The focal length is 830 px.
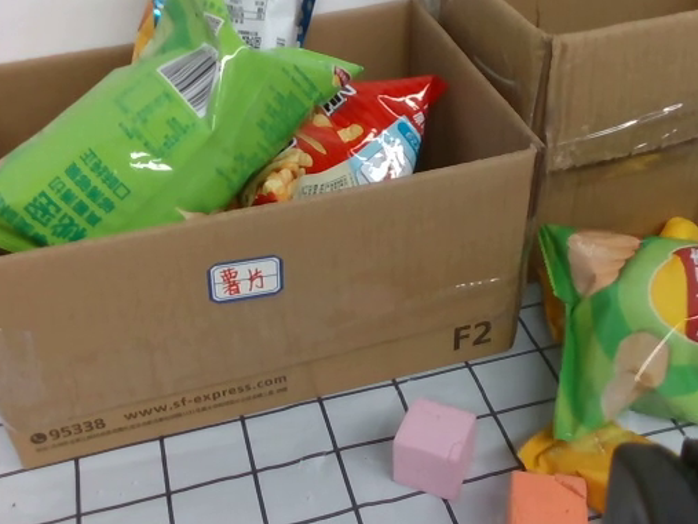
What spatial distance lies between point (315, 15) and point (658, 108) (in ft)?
0.762

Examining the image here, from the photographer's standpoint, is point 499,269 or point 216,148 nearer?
point 216,148

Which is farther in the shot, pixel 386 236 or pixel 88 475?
pixel 88 475

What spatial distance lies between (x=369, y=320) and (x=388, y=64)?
222 mm

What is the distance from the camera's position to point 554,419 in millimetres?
451

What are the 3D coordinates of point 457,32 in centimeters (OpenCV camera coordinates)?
(7.1, -15.0, 55.3)

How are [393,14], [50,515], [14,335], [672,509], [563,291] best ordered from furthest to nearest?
[393,14] → [563,291] → [50,515] → [14,335] → [672,509]

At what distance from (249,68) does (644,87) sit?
232 mm

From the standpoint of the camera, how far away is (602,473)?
0.430 m

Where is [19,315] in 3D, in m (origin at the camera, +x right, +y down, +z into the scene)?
(-0.157, 0.025, 0.397)

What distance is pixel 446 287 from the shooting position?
47.1cm

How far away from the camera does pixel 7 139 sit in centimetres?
56.1

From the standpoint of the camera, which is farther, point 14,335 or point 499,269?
point 499,269

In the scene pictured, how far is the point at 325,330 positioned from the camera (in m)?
0.465

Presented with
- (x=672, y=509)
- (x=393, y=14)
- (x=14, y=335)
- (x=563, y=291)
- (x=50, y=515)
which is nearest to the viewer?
(x=672, y=509)

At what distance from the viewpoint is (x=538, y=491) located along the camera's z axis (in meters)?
0.408

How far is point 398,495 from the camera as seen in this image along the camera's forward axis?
44.8 cm

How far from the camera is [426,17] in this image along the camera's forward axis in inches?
22.27

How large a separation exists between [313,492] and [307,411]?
5.8 centimetres

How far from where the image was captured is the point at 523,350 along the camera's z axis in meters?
0.528

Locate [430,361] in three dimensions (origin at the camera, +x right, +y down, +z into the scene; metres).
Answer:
(0.050, 0.062, 0.512)

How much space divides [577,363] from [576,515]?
90mm

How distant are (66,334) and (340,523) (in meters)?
0.172
